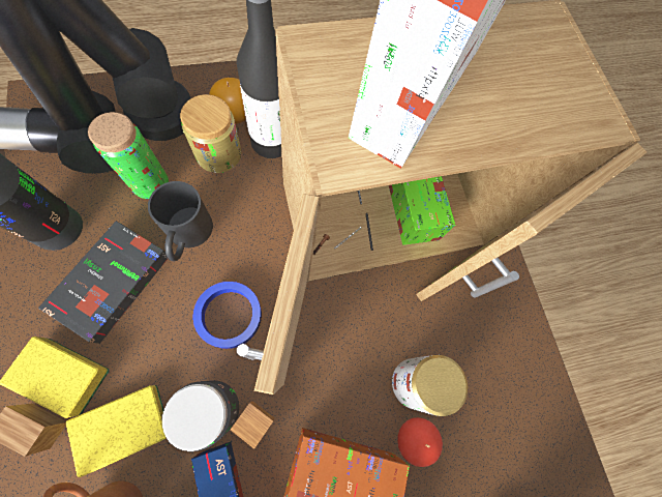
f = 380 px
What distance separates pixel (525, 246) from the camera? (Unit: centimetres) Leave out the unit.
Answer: 162.7
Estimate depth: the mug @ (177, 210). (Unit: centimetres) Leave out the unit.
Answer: 62.7
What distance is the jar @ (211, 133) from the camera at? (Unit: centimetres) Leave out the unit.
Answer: 56.1
